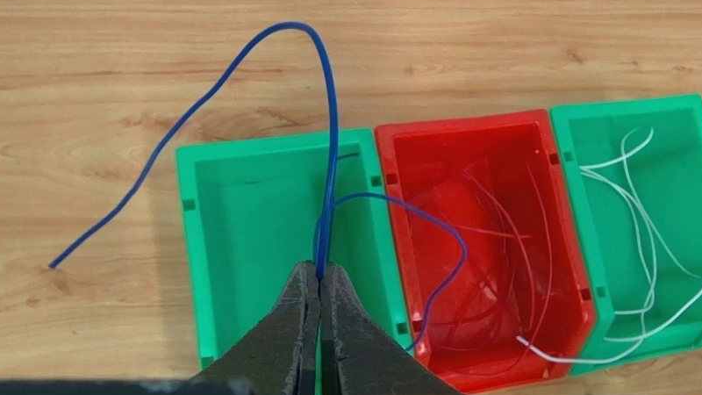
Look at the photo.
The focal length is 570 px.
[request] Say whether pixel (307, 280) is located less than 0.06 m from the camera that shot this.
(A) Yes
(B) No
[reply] (B) No
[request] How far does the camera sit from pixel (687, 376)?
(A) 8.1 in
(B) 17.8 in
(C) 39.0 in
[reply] (B) 17.8 in
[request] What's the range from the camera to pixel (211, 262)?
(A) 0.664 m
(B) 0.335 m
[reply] (B) 0.335 m
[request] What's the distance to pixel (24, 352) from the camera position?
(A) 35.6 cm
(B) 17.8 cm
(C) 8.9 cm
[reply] (A) 35.6 cm
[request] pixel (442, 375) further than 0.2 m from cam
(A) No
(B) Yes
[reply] (B) Yes
